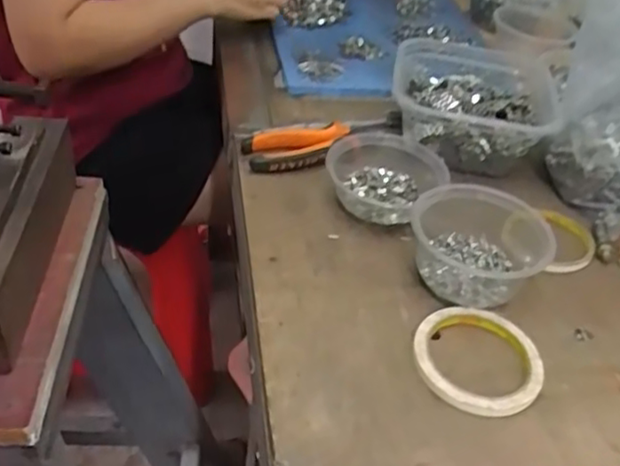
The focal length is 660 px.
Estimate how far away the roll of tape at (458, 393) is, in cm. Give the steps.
Opposite edges: (415, 361), (543, 362)
Actual size across the view ≈ 9.9 cm
Size in pixels = √((543 - 415)² + (362 - 361)²) = 128 px
Depth = focal length · actual size / size in pixels = 660 · 9.9 / 128 = 51.0 cm
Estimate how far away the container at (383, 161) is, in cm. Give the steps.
Opposite edges: (329, 175), (450, 175)
Actual size across the view ≈ 11.9 cm
Size in pixels = 450 - 329 = 121 px
Depth = focal length · actual size / size in pixels = 660 · 11.9 / 121 = 64.9 cm
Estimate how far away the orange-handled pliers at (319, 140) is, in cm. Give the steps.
Opposite edges: (240, 149), (402, 125)
Actual size across the view ≈ 17.4 cm
Size in pixels = √((402 - 240)² + (149 - 125)²) = 164 px
Depth = focal length · actual size / size in pixels = 660 · 17.4 / 164 = 70.0 cm
